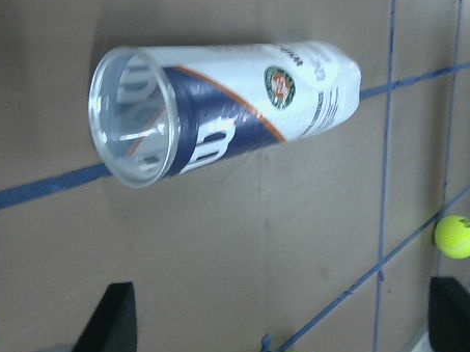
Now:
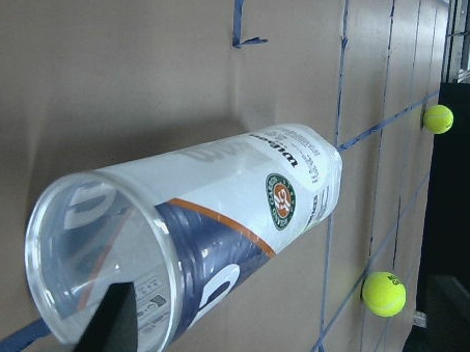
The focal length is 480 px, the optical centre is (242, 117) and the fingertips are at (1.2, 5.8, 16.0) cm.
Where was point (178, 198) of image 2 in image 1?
[182, 66]
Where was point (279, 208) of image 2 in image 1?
[276, 91]
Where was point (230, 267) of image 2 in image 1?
[225, 123]
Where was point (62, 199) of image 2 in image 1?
[114, 71]
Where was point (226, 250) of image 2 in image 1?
[221, 109]
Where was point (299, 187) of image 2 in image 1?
[300, 81]
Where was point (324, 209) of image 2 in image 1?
[335, 109]
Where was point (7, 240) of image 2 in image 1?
[76, 100]
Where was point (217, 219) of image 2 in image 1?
[213, 86]
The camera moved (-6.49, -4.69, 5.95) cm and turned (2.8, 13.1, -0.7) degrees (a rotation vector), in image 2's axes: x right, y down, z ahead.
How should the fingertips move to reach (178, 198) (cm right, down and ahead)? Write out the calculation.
Match in image 1: (182, 66)
Lens distortion: small
Without the rotation = (182, 66) rotated by (-2.8, -13.1, 0.7) degrees = (66, 86)
Shift in x = 66 - 178 = -112 px
Pixels from centre = 66 - 242 = -176 px
Depth = (focal length * move right - pixels from centre * move ahead) / shift = (480 * (-6.49) - (-176) * 5.95) / (-112) = (-3115.2 - (-1047.2)) / (-112) = -2068 / (-112) = 18.5 cm
Right of the camera = (x - centre x) * depth / focal length = (178 - 242) * 18.5 / 480 = -2.5 cm
Down from the camera = (y - centre y) * depth / focal length = (198 - 117) * 18.5 / 480 = 3.1 cm
Offset = (right, down, depth) - fingertips = (-2.5, 3.1, 18.5) - (1.2, 5.8, 16.0) = (-3.7, -2.7, 2.5) cm
Between the fingers? no
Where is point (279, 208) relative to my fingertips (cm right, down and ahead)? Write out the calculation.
Match in image 1: (276, 91)
Lens distortion: small
Without the rotation = (276, 91) rotated by (-2.8, -13.1, 0.7) degrees = (166, 114)
Shift in x = 166 - 279 = -113 px
Pixels from centre = 166 - 242 = -76 px
Depth = (focal length * move right - pixels from centre * move ahead) / shift = (480 * (-6.49) - (-76) * 5.95) / (-113) = (-3115.2 - (-452.2)) / (-113) = -2663 / (-113) = 23.6 cm
Right of the camera = (x - centre x) * depth / focal length = (279 - 242) * 23.6 / 480 = 1.8 cm
Down from the camera = (y - centre y) * depth / focal length = (208 - 117) * 23.6 / 480 = 4.5 cm
Offset = (right, down, depth) - fingertips = (1.8, 4.5, 23.6) - (1.2, 5.8, 16.0) = (0.6, -1.3, 7.6) cm
Between the fingers? no
